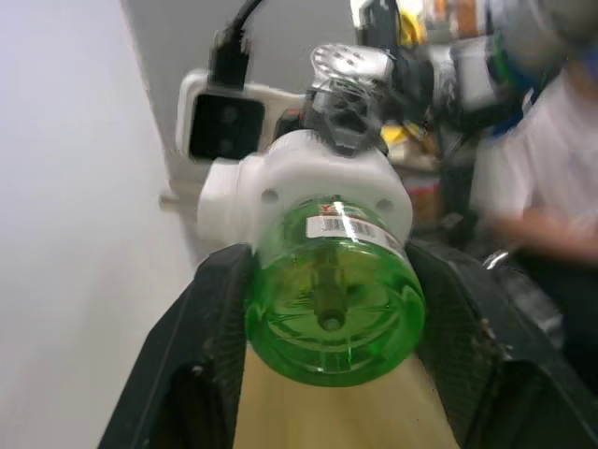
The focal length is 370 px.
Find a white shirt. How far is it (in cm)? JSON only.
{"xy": [543, 166], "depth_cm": 90.6}
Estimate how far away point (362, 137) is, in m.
0.110
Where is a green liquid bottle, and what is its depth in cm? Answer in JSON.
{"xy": [337, 308], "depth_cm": 8.9}
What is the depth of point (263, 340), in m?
0.085
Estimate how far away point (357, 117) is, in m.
0.118
